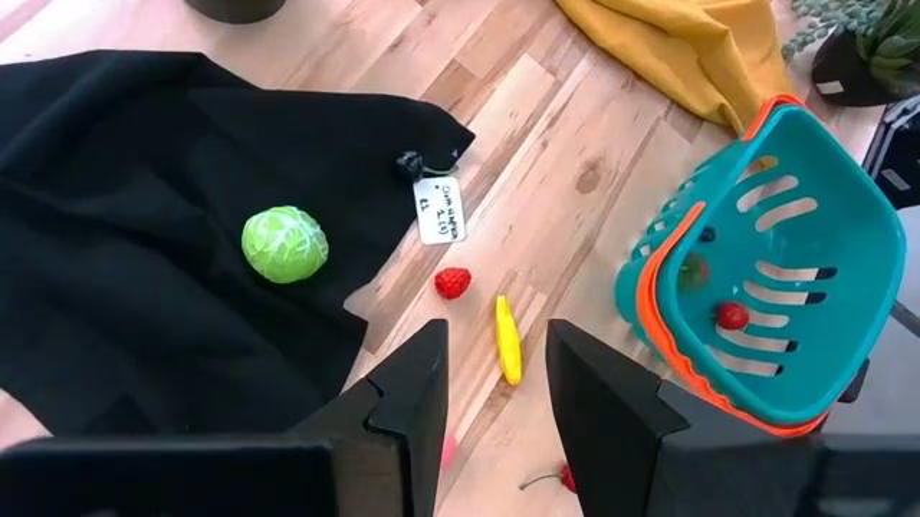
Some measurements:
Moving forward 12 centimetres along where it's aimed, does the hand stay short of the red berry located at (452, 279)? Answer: yes
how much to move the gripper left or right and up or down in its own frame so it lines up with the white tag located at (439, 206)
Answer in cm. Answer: In the tool frame, pointing the fingers straight at the white tag located at (439, 206) calls for a shift of 2.9 centimetres to the left and 2.6 centimetres down.
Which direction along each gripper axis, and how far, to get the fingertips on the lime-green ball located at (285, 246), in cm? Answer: You'd move 11.8 centimetres to the left, 3.2 centimetres down and 17.1 centimetres forward.
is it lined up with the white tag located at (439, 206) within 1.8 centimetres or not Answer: no
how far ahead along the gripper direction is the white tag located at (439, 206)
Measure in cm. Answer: 25.4 centimetres.
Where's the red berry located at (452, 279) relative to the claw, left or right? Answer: That's left.
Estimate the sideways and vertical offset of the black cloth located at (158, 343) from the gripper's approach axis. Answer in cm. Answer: In the gripper frame, pointing the fingers straight at the black cloth located at (158, 343) calls for a shift of 18.9 centimetres to the left and 8.2 centimetres down.
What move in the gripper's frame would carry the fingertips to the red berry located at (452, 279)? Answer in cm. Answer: In the gripper's own frame, the offset from the fingertips to the red berry located at (452, 279) is 1.9 centimetres to the left, 7.1 centimetres down and 21.7 centimetres forward.
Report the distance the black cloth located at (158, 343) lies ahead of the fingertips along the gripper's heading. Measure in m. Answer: Looks like 0.141 metres.
